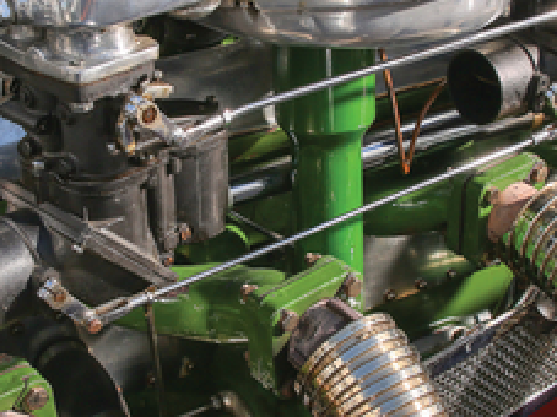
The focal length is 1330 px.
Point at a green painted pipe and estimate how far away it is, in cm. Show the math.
Pixel: (327, 143)
Edge pixels: (320, 50), (342, 261)
Apparent size = √((342 - 320)² + (261 - 50)²) = 212 px
True size ≈ 18.1 cm
Distance from the camera = focal length · true size / apparent size = 1330 · 18.1 / 212 = 113.6 cm
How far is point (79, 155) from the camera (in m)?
0.955
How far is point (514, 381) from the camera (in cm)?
126.3
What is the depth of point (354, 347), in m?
0.984
